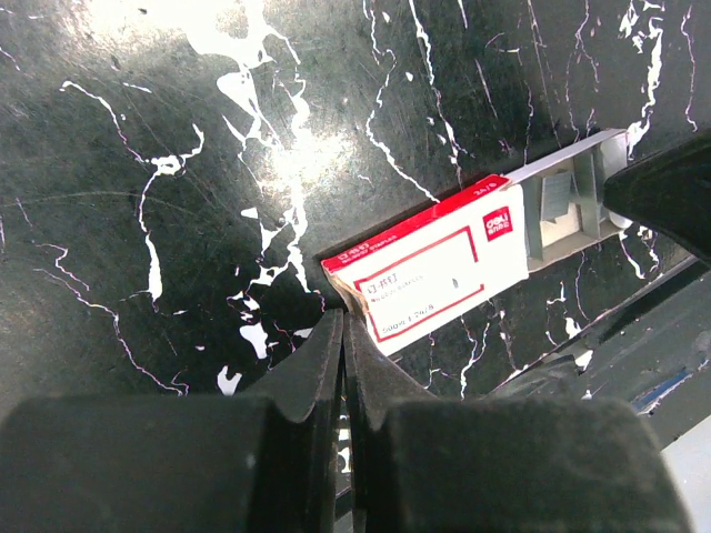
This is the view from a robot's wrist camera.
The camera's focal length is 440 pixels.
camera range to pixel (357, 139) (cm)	13.0
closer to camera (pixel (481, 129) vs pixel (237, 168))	pixel (237, 168)
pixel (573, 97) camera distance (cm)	15.1
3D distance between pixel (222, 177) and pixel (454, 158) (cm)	7.5
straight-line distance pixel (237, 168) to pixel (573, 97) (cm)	11.9
